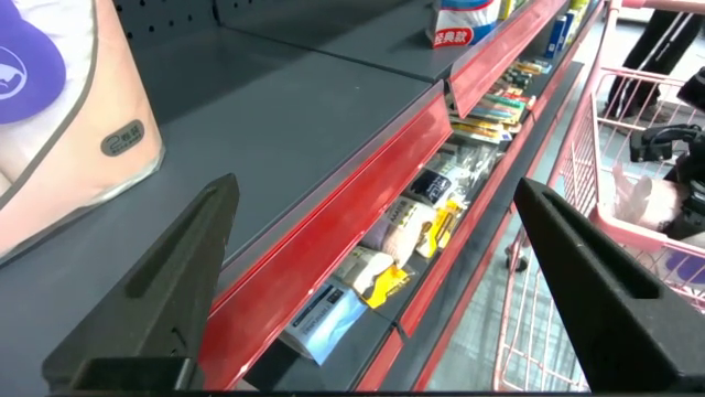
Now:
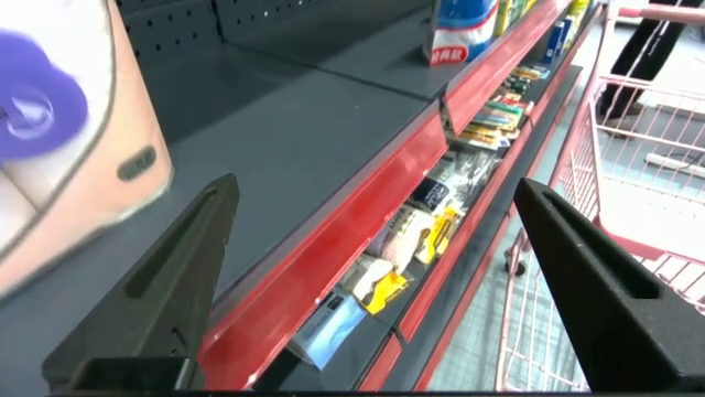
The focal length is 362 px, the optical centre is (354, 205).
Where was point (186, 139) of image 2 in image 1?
[178, 119]
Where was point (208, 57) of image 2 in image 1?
[204, 41]
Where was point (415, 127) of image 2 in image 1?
[418, 109]
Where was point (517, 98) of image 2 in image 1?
[518, 93]
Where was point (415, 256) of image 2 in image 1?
[417, 250]
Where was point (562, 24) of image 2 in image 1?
[564, 18]
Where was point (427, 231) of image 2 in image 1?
[429, 224]
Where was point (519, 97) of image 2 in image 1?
[521, 91]
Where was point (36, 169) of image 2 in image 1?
[8, 136]
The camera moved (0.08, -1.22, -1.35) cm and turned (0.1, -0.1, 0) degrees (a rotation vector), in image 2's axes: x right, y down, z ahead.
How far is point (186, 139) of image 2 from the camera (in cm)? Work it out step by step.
In image 1: (178, 119)
Lens distortion: small
Without the rotation = (178, 119) rotated by (-0.1, 0.1, 0) degrees = (179, 120)
Shift in y = 120 - 139 = -19 px
Pixels from centre = 120 - 205 = -85 px
Depth = (focal length · move down - pixels from centre · move ahead) / shift = (362 · (-1.22) - (-85) · (-1.35)) / (-19) = (-441.64 - 114.75) / (-19) = -556.39 / (-19) = 29.3 cm
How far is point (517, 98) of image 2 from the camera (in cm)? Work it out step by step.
In image 1: (518, 93)
Lens distortion: small
Without the rotation = (518, 93) rotated by (-0.1, 0.1, 0) degrees = (519, 94)
Shift in y = 94 - 98 = -4 px, too small to triangulate
Depth by eye ≈ 112.0 cm
